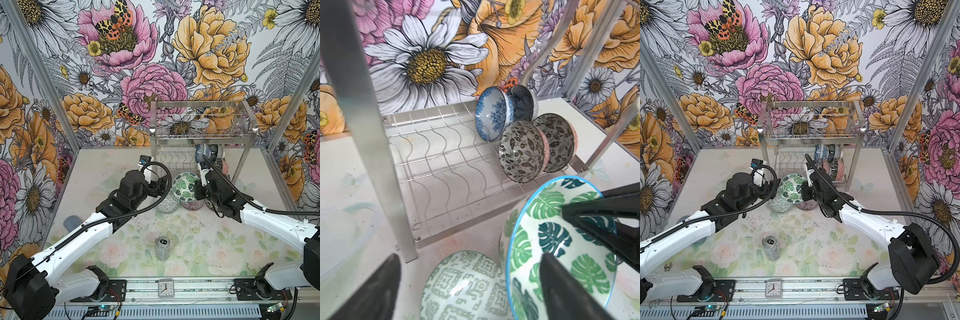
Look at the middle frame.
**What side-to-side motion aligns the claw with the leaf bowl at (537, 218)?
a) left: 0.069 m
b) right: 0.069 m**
b

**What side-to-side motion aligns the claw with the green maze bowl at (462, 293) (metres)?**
Left: 0.011 m.

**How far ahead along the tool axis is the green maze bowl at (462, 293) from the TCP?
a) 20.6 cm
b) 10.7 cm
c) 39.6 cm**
b

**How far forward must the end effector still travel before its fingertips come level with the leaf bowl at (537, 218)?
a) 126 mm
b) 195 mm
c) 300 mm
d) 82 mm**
d

